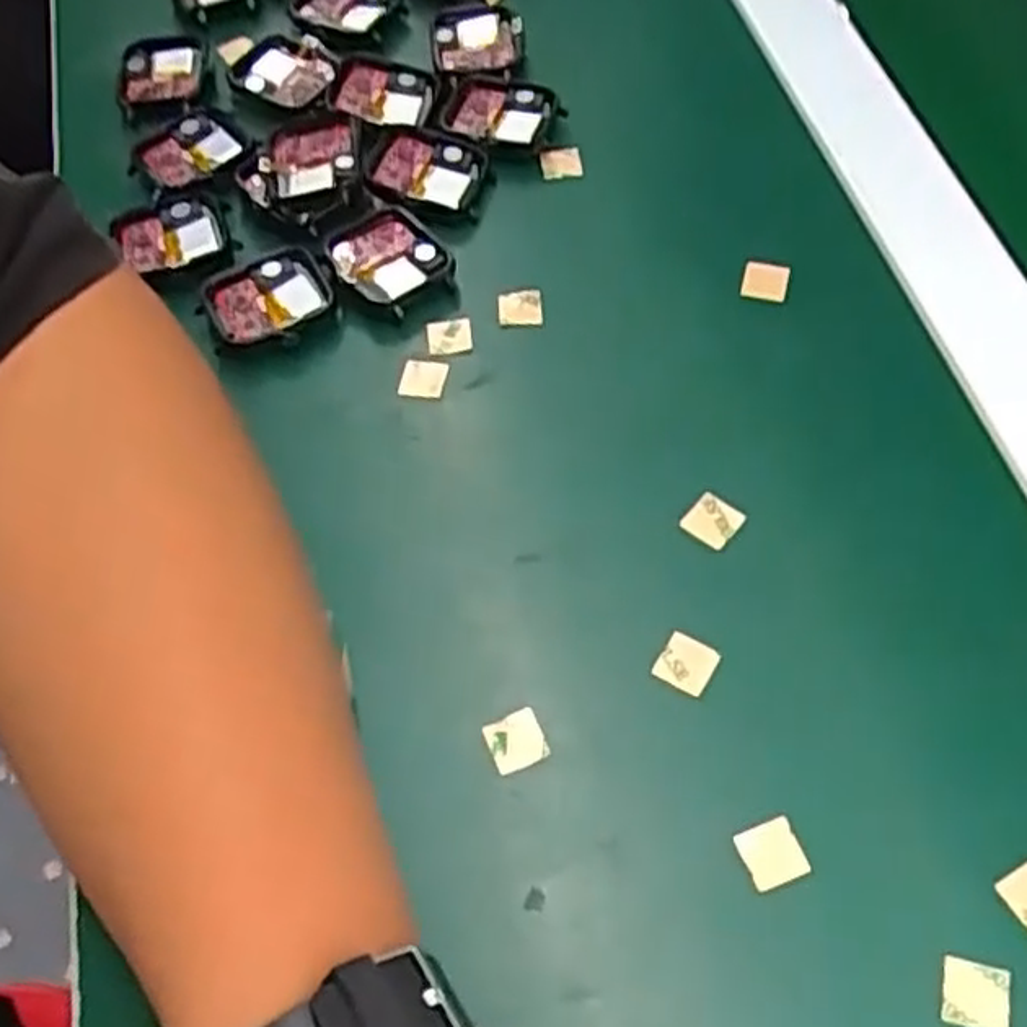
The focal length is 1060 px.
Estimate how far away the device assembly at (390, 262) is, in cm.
38.9
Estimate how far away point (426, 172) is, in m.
0.403
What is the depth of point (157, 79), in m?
0.447
